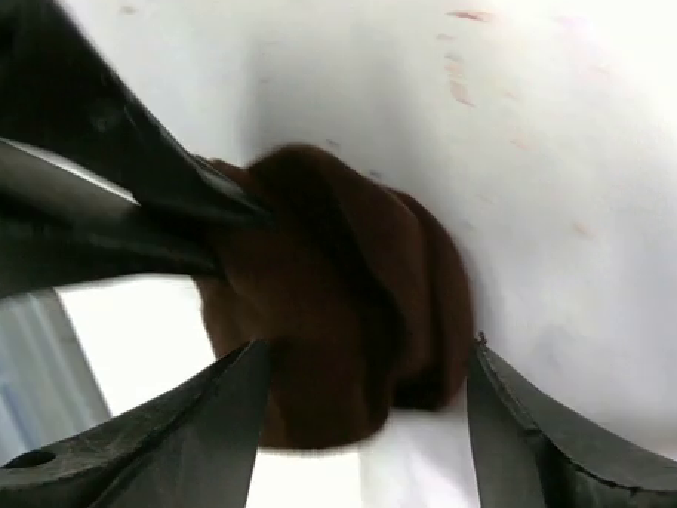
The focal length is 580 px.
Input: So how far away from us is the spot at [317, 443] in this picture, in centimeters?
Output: 15.1cm
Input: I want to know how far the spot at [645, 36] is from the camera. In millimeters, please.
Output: 131mm
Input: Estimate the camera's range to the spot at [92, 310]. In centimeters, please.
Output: 27.1cm
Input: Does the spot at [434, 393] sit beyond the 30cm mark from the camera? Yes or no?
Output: No
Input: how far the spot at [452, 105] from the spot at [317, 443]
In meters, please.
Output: 0.098m
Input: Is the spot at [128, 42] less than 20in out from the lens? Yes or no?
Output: Yes
